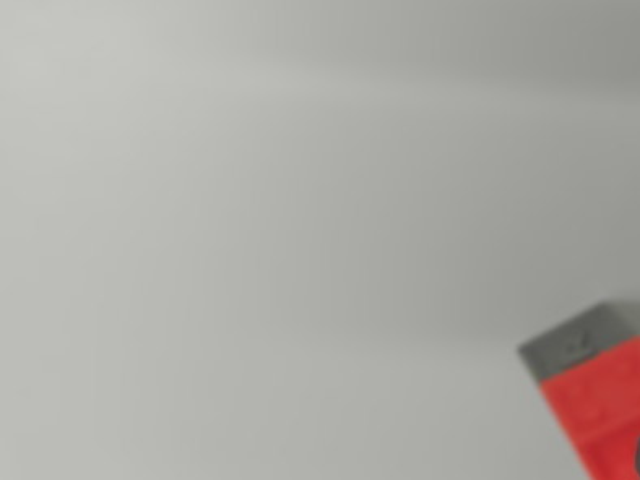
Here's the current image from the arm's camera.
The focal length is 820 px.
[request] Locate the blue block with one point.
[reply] I can't find the blue block in this picture.
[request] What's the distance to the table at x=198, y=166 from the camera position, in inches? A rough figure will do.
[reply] Approximately 17 inches.
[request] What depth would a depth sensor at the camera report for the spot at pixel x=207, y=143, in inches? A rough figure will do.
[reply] Roughly 17 inches.
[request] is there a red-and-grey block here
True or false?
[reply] True
